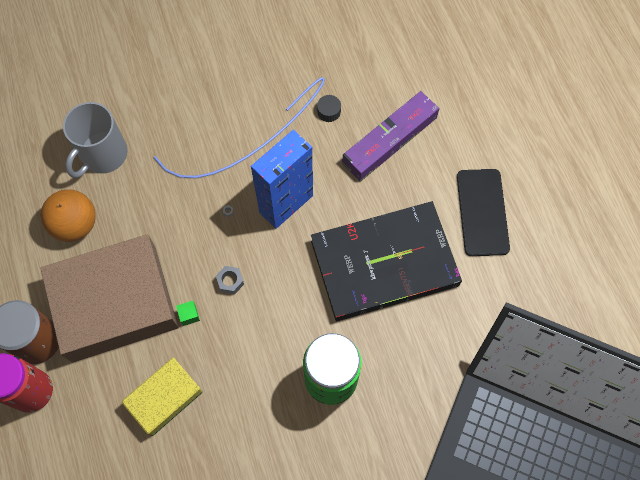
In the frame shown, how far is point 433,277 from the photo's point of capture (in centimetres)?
127.8

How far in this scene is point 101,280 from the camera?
124.2 cm

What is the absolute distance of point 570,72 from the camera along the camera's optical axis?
143.8 cm

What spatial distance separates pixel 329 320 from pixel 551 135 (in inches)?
19.76

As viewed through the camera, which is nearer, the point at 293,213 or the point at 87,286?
the point at 87,286

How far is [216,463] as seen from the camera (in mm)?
1212

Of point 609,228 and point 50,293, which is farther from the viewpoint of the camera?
point 609,228

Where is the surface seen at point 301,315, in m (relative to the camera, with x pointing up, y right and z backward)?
(-0.119, -0.029, -1.289)

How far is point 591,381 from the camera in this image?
1.14 meters

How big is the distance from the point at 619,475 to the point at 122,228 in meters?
0.86

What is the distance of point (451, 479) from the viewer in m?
1.19

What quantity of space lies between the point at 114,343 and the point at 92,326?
4.6 cm

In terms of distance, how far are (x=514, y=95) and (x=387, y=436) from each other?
2.065 ft

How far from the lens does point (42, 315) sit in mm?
1206

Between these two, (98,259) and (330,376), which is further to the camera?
(98,259)

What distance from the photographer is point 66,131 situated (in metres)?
1.29

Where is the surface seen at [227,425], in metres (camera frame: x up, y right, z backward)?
(-0.280, -0.140, -1.231)
